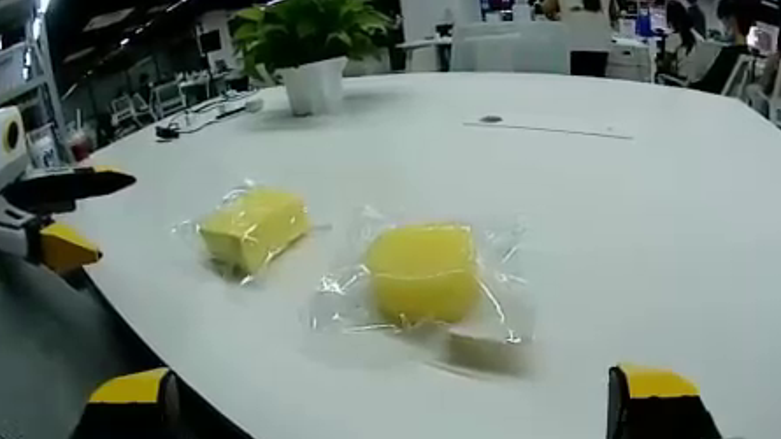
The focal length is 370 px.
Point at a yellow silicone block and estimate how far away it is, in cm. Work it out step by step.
Pixel: (423, 266)
Edges: (373, 276), (476, 272)
Size in pixels = sqrt((476 - 373)^2 + (276 - 272)^2) = 103 px
Physical size ≈ 6.6 cm
Distance = focal length * physical size / size in pixels = 370 * 6.6 / 103 = 23.7 cm
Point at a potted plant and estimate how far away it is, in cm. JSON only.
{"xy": [304, 37], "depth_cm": 72.6}
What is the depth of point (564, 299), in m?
0.235
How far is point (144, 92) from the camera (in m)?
5.077
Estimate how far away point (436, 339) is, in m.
0.225
